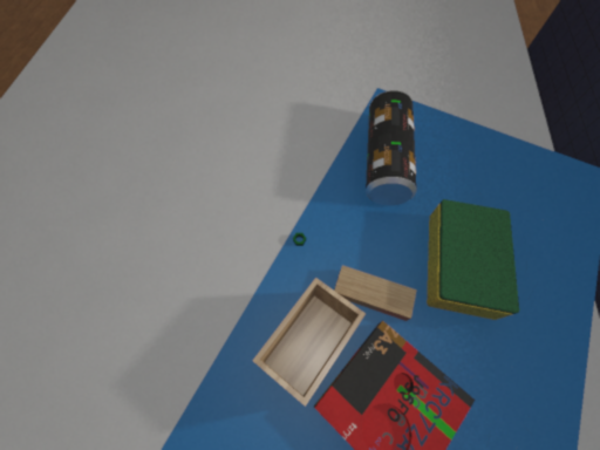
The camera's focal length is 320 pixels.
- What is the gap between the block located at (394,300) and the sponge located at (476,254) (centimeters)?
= 1.5
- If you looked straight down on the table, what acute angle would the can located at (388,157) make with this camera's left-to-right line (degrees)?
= 83
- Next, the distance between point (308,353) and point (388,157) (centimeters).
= 21.1
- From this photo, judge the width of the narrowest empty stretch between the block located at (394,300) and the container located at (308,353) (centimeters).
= 0.8
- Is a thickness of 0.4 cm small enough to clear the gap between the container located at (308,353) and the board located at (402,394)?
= Yes.
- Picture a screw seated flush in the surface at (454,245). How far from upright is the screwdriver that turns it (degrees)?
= 0
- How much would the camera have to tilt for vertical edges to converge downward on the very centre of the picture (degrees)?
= 26
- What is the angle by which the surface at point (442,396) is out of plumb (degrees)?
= 90
